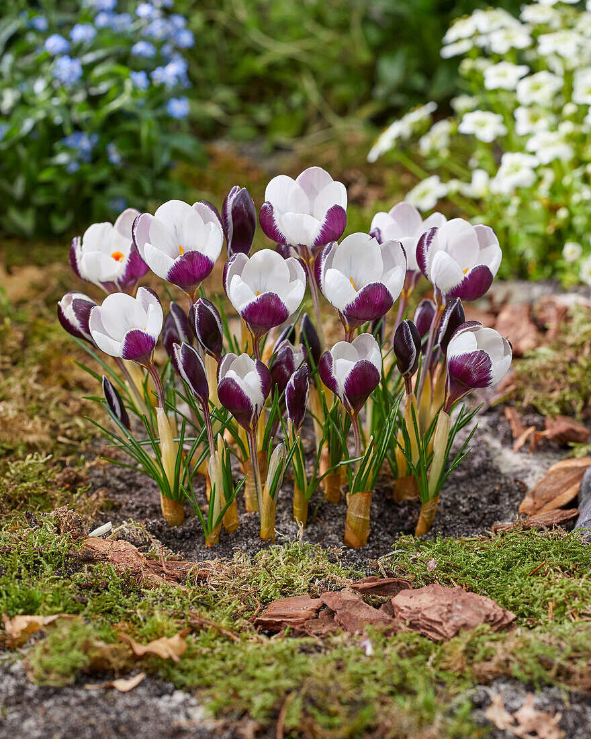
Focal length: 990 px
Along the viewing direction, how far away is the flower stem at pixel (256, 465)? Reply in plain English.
46 cm or so.
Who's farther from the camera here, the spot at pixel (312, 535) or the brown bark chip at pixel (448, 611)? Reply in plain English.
That would be the spot at pixel (312, 535).
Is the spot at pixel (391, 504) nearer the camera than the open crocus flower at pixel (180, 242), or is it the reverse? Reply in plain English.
The open crocus flower at pixel (180, 242).
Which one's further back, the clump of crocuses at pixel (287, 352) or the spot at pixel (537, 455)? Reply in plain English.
Looks like the spot at pixel (537, 455).
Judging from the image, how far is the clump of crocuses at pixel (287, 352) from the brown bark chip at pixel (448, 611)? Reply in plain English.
Roughly 13 cm in a straight line.
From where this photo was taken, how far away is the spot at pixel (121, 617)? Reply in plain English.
42 cm, roughly.
